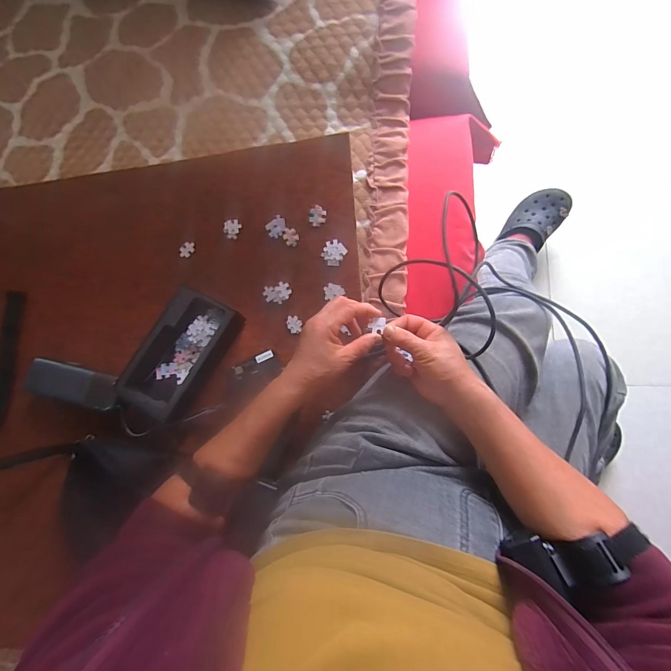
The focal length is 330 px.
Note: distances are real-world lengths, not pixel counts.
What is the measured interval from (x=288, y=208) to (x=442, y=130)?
0.957 feet

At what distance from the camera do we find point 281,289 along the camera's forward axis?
1.694 ft

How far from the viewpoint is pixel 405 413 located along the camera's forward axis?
41.3 centimetres

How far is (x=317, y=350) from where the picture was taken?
366 mm

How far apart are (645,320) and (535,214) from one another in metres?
0.399

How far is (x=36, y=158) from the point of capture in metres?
0.577

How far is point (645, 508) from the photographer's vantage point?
0.740 m

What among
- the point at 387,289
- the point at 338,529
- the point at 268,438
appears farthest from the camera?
the point at 387,289

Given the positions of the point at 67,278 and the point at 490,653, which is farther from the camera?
the point at 67,278

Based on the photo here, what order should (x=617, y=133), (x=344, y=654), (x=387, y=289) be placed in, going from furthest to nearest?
(x=617, y=133)
(x=387, y=289)
(x=344, y=654)

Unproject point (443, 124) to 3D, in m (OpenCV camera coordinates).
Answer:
(0.179, -0.348, 0.544)

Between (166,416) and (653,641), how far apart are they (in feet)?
1.690

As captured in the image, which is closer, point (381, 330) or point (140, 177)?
point (381, 330)

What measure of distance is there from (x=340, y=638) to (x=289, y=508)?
187 mm

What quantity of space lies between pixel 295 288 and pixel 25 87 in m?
0.624

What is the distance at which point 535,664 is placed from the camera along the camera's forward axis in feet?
0.625

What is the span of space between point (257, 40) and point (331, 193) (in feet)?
1.025

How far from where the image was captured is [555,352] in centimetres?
48.2

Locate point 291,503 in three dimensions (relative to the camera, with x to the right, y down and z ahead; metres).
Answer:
(-0.051, 0.193, 0.379)

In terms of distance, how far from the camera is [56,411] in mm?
508

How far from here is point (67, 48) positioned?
0.593 metres

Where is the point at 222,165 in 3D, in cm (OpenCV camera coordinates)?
(-17.8, -26.8, 52.1)

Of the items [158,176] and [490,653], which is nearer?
[490,653]
